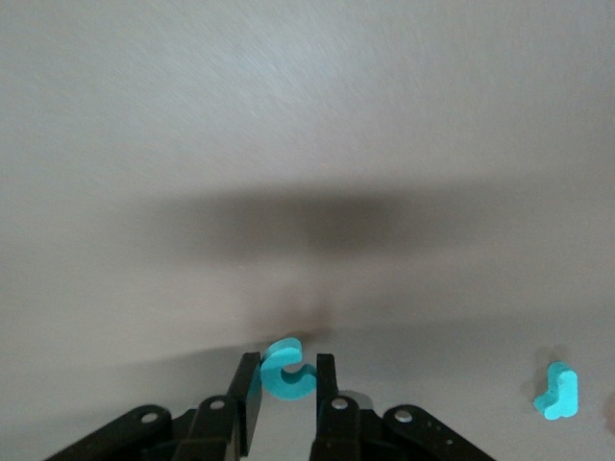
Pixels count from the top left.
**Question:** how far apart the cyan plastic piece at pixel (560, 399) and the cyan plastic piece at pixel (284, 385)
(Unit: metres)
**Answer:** About 0.129m.

